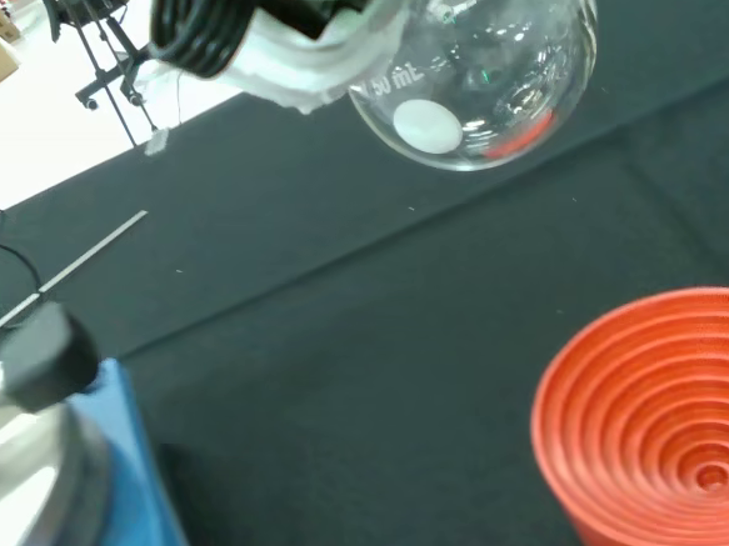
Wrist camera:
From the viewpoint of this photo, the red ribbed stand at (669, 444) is 260 mm away.
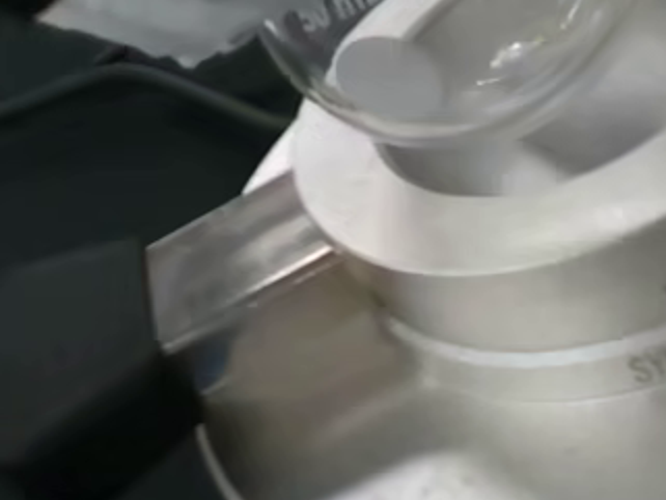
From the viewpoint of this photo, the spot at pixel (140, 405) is 178 mm away.
